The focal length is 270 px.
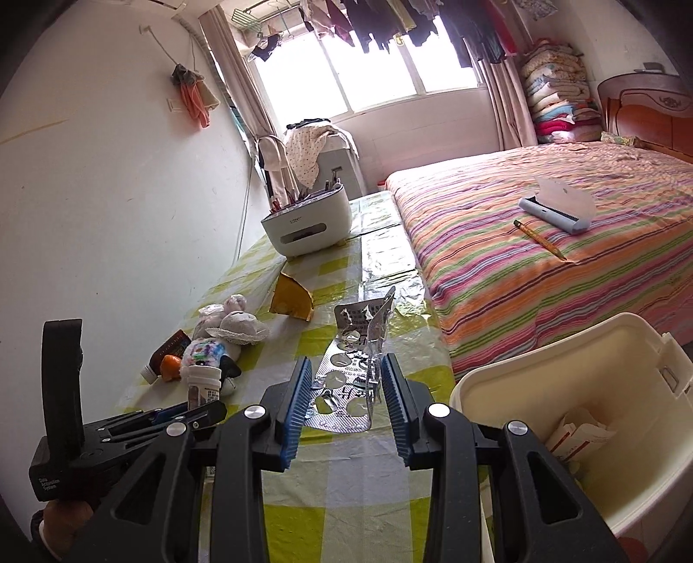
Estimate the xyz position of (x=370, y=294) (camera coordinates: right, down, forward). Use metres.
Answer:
(0.033, 0.000, 0.363)

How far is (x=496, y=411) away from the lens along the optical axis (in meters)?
0.184

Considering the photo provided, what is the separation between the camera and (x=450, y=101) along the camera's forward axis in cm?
204.4

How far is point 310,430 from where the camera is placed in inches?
7.98

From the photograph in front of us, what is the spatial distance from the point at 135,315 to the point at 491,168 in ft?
4.279

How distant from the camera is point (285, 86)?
2104 mm

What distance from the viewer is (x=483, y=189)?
618mm

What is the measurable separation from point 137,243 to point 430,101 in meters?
2.752

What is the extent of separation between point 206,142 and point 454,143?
2308 millimetres

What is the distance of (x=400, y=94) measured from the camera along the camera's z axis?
2125 millimetres

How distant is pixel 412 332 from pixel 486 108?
116.98 inches

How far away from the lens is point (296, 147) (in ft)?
6.247

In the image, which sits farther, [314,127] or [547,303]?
[314,127]

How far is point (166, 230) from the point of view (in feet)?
2.639

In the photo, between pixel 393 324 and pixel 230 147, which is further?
pixel 230 147

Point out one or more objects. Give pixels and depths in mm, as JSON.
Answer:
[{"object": "crumpled foil blister pack", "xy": [353, 368], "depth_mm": 125}, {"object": "cream bin", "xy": [542, 381], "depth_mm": 175}]

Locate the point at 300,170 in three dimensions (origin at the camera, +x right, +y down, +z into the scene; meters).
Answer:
(-0.370, -1.004, 1.970)

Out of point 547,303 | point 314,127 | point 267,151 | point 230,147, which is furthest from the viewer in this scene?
point 314,127
